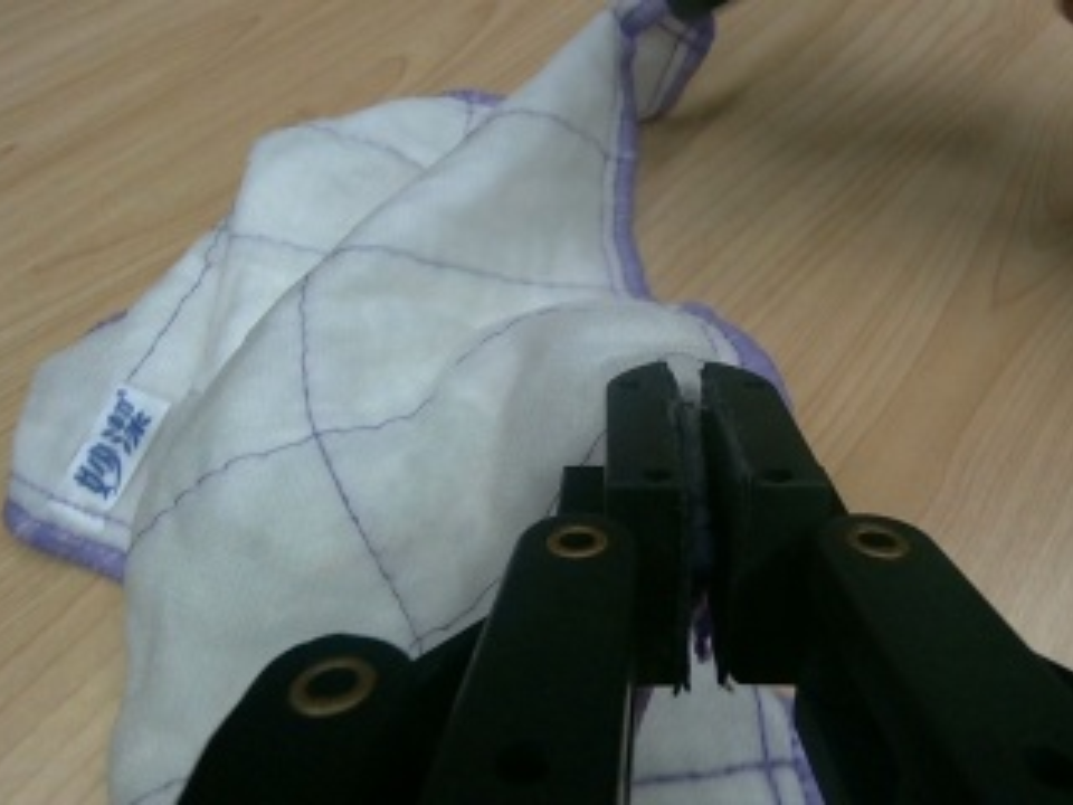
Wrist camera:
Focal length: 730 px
viewer distance to the cloth at <300, 441>:
15.7 cm.
longest extent of the small white tag:
2.6 cm.
the small white tag est. width:
1.3 cm.
Euclidean distance the small white tag at <105, 461> to the cloth at <300, 441>:
4.9 cm.
